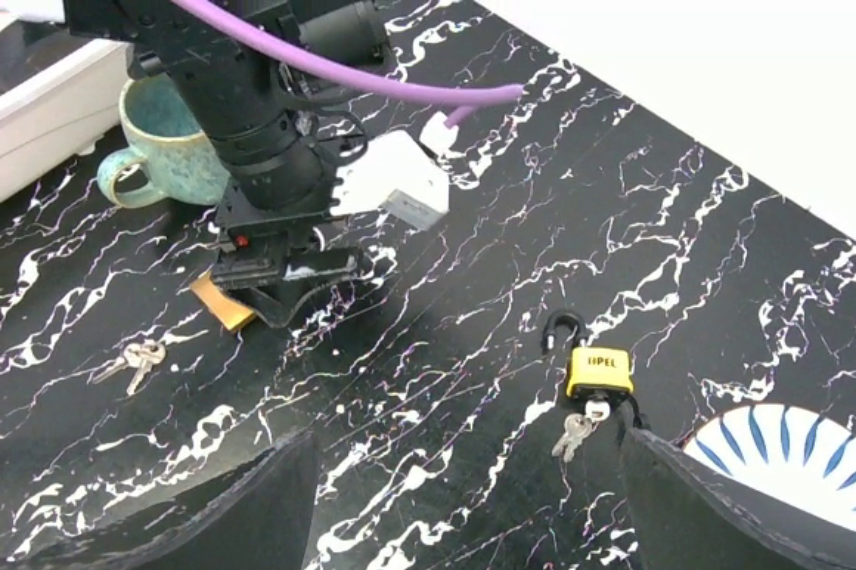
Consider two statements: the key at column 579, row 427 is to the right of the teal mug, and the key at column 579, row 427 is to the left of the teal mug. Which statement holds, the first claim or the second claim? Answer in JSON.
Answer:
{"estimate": "the first claim"}
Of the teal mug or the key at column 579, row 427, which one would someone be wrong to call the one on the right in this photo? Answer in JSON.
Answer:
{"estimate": "the teal mug"}
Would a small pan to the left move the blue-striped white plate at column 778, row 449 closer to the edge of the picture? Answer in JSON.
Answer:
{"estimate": "yes"}
